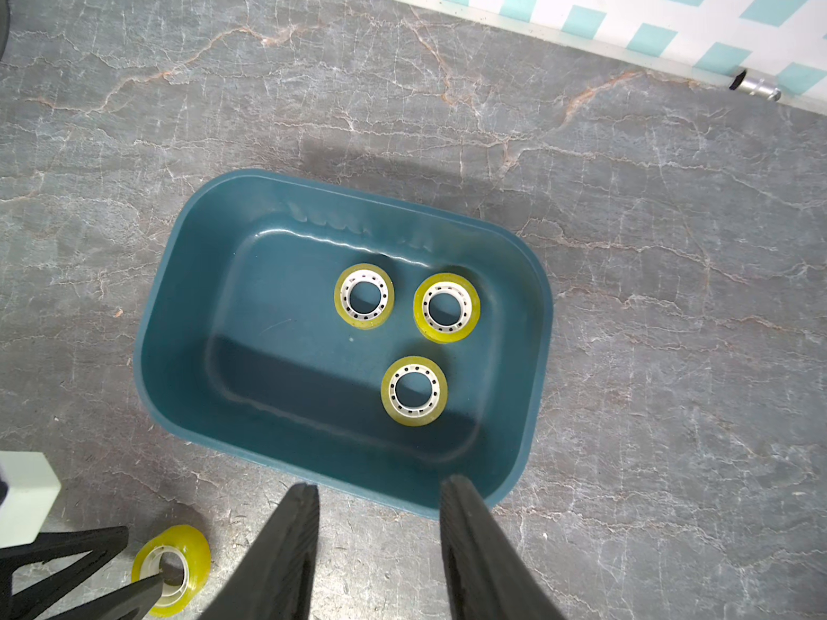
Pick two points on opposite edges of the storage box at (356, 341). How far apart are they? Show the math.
Physical size: about 25.6 cm
Endpoints: (154, 282), (541, 395)
Size in pixels = sqrt((541 - 154)^2 + (395 - 282)^2) = 403 px
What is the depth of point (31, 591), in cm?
22.1
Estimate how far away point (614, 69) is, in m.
0.305
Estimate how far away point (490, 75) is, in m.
0.311
